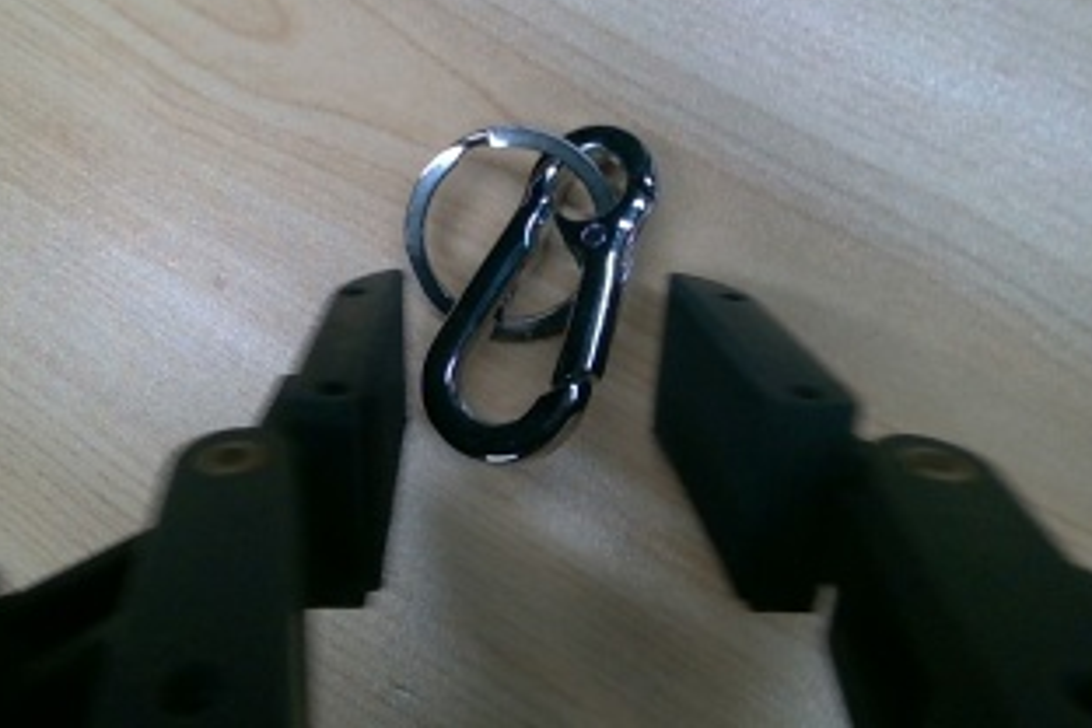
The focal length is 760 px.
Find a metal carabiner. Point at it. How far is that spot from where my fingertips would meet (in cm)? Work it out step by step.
Where the fingertips would meet: pixel (531, 352), depth ≈ 11.2 cm
Metal carabiner: pixel (600, 236), depth ≈ 9.7 cm
Forward = object depth - fingertip depth = 9.7 - 11.2 = -1.5 cm
Right of the fingertips ≈ 0.8 cm
Down from the fingertips ≈ -1.6 cm
Straight-line distance = √(forward² + right² + down²) = √((-1.5)² + 0.8² + (-1.6)²) = 2.3 cm
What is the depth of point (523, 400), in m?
0.112
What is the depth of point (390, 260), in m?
0.116
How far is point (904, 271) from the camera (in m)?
0.103
